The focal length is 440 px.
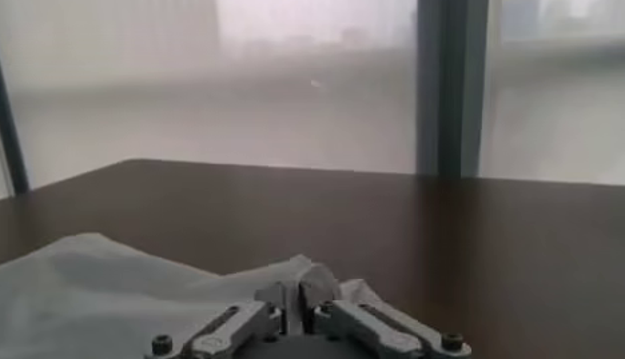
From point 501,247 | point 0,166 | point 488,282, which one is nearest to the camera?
point 488,282

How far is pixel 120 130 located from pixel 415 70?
703mm

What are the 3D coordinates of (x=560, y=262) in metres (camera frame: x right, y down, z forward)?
(0.194, 0.065, 0.362)

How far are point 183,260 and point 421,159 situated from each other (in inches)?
20.79

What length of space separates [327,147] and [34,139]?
87.7cm

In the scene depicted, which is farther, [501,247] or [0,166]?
[0,166]

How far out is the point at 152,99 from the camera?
0.987m

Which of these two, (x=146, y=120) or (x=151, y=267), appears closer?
(x=151, y=267)

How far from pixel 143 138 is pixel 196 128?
6.29 inches

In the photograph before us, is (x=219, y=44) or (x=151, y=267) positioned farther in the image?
(x=219, y=44)

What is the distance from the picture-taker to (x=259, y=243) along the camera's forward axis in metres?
0.419

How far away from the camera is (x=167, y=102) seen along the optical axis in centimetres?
97.4

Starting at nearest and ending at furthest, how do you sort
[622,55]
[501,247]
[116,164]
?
[501,247]
[622,55]
[116,164]

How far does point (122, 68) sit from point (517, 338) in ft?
3.238

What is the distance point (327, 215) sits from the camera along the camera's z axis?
1.585 ft

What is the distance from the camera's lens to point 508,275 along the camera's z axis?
344 mm

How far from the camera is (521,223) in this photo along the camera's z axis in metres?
0.438

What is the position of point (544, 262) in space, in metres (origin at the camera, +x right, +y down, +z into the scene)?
(0.182, 0.066, 0.362)

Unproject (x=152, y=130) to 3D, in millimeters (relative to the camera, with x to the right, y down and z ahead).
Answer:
(-376, -116, 1007)

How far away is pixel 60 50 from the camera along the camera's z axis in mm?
1050

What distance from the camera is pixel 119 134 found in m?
1.049

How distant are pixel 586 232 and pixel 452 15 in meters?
0.446

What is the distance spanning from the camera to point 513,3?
2.338ft
